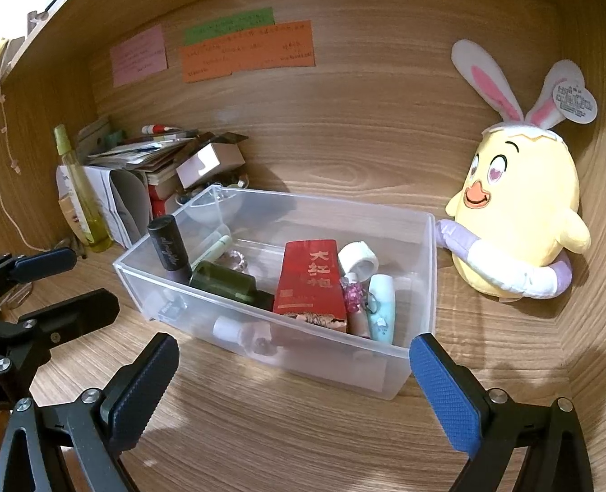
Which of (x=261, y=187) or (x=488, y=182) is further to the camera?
(x=261, y=187)

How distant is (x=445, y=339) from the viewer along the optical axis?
8.55 inches

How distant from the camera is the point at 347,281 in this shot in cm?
24.2

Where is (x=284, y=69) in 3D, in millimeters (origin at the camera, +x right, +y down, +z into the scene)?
(-22, -231, 311)

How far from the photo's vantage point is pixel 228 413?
0.18m

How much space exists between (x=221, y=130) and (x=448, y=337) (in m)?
0.40

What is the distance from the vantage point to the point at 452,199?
32.6cm

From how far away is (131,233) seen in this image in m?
0.34

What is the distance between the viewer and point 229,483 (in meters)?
0.13

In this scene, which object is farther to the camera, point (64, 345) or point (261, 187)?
point (261, 187)

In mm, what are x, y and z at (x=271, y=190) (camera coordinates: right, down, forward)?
(-48, -86, 421)

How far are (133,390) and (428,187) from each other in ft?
1.23

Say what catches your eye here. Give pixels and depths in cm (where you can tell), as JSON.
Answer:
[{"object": "pale blue tube", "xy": [381, 307], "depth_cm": 22.4}, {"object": "dark green bottle", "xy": [225, 282], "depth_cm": 23.2}, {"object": "clear plastic bin", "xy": [380, 370]}, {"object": "black tube", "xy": [168, 248], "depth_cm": 21.5}, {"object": "red packet", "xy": [308, 275], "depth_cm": 25.3}, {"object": "white tape roll", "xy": [358, 259], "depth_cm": 25.8}]

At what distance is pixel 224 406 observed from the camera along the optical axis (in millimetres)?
182

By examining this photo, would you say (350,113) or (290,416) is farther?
(350,113)

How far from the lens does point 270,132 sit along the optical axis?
1.214 feet

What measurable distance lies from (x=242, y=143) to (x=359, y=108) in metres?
0.18

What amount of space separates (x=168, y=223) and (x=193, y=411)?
15.2cm
